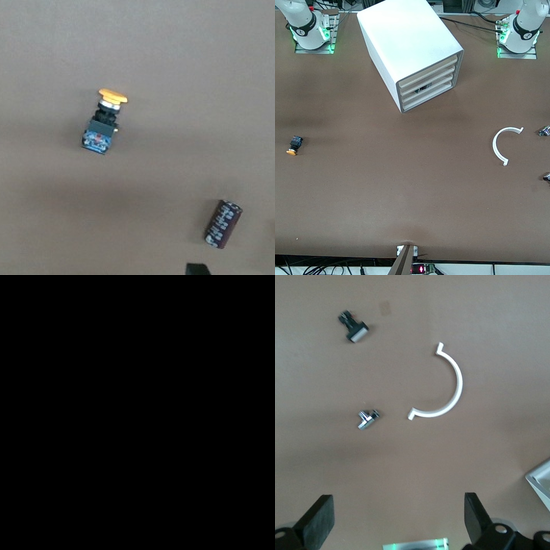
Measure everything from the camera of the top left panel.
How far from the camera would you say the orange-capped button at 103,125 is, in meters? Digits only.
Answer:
0.520
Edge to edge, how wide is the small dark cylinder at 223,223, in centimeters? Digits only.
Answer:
3.3
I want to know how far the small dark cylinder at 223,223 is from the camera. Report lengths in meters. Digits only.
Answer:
0.545
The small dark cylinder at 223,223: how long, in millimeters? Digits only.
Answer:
63
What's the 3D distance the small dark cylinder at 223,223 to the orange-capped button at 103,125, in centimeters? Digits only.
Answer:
21.1
